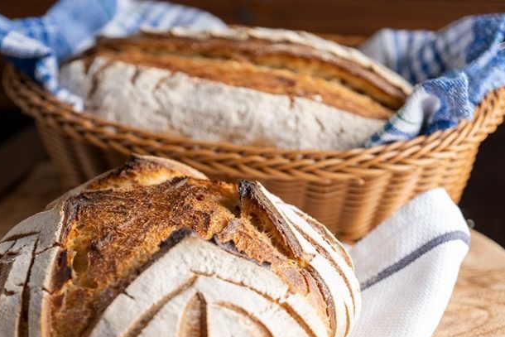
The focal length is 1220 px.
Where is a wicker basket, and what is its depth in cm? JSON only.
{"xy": [281, 173], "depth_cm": 82.7}
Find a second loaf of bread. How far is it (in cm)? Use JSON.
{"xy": [238, 87], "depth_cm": 88.5}
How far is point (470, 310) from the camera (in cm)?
78.5
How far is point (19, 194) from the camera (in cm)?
98.4
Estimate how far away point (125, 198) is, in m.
0.727
